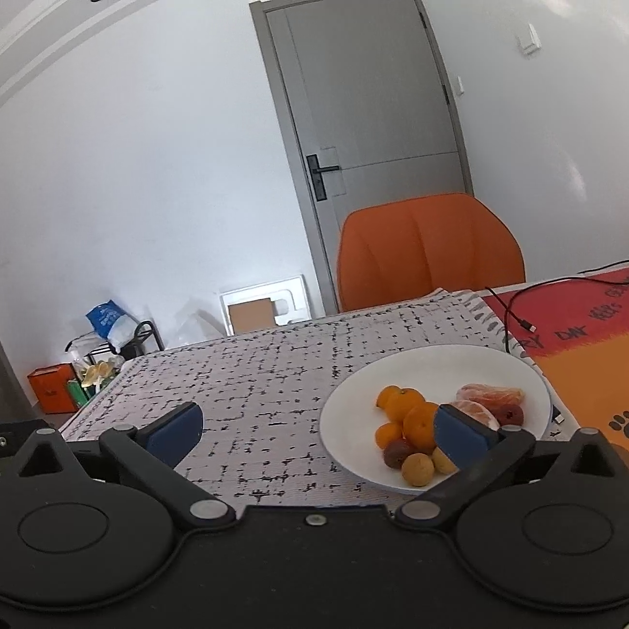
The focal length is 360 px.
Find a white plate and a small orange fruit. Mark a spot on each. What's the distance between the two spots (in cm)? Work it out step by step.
White plate: at (439, 370), depth ≈ 36.6 cm
Small orange fruit: at (387, 433), depth ≈ 29.3 cm
Offset across the image ≈ 8.2 cm
Depth offset = 36.6 - 29.3 = 7.3 cm
Straight-line distance = √(offset across the image² + depth offset²) = √(8.2² + 7.3²) = 11.0 cm
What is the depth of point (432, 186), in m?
1.655
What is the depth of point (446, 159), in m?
1.602
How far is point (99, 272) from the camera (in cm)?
191.2
